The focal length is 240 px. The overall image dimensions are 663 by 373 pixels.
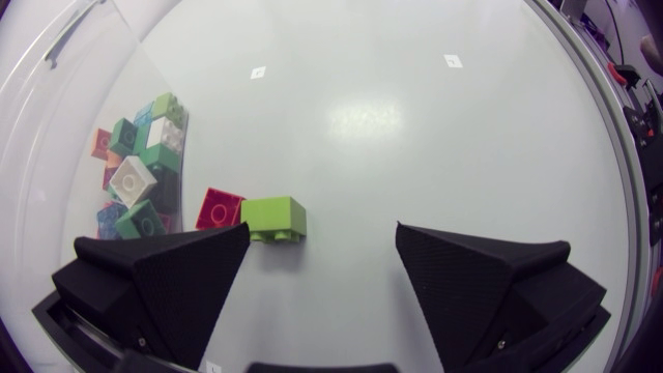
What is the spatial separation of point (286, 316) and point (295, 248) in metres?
0.048

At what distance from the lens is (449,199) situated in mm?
139

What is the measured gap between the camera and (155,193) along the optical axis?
154mm

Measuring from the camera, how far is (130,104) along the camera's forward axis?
141mm

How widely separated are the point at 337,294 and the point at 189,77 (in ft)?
0.991

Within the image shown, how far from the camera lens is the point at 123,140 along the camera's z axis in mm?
139

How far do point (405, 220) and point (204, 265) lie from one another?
0.388ft

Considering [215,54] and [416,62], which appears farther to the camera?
[215,54]

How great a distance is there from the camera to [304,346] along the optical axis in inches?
4.74

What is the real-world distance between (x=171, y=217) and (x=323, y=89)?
0.170m

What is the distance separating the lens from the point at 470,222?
0.424 feet

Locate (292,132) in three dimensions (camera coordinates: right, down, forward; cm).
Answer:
(-2.3, -2.9, 18.5)

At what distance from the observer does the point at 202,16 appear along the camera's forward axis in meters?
0.353

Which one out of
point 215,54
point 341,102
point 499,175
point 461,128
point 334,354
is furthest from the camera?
point 215,54

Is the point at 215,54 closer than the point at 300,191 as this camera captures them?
No

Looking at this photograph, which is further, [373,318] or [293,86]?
[293,86]

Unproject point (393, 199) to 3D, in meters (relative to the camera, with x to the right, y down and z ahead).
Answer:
(0.047, 0.020, 0.147)

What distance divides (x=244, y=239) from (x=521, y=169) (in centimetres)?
19.3

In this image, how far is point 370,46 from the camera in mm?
208

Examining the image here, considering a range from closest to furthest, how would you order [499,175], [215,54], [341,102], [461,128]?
[499,175]
[461,128]
[341,102]
[215,54]

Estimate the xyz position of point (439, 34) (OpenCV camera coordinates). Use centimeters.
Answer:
(12.6, -14.4, 19.9)

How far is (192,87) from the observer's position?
0.247 metres

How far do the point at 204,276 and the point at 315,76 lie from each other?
18.7 centimetres
